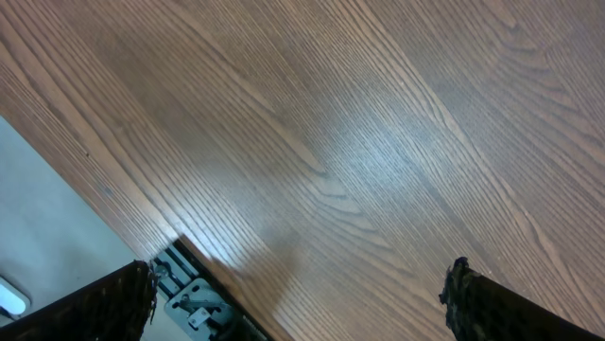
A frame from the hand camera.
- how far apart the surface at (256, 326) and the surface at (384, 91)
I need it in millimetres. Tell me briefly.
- Roughly 340 mm.
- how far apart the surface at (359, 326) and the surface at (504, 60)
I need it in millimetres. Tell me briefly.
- Roughly 386 mm.
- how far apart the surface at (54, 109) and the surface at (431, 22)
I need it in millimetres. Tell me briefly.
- Roughly 473 mm.
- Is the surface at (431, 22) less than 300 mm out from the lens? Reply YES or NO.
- NO
